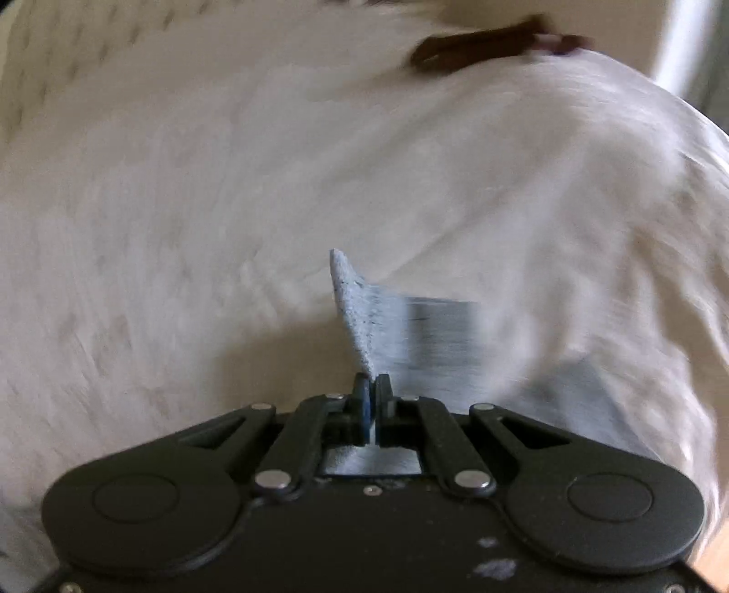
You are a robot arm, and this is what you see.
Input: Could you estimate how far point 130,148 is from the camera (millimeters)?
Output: Maybe 387 millimeters.
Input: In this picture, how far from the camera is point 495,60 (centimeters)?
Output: Its depth is about 32.8 centimeters.
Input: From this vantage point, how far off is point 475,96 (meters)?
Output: Around 0.329 meters.
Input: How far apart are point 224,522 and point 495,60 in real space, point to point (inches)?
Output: About 19.2 inches.
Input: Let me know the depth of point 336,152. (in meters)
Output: It's about 0.327 meters away.
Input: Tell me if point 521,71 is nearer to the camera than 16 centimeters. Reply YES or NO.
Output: NO
